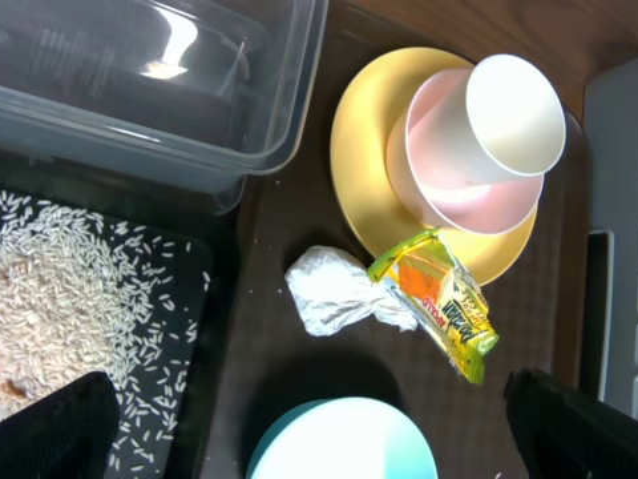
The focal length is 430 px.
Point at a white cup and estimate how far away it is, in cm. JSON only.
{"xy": [487, 140], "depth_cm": 25.8}
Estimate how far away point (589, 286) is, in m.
0.363
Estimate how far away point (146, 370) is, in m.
0.250
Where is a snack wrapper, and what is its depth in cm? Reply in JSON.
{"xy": [419, 270], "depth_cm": 27.5}
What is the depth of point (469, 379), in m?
0.307
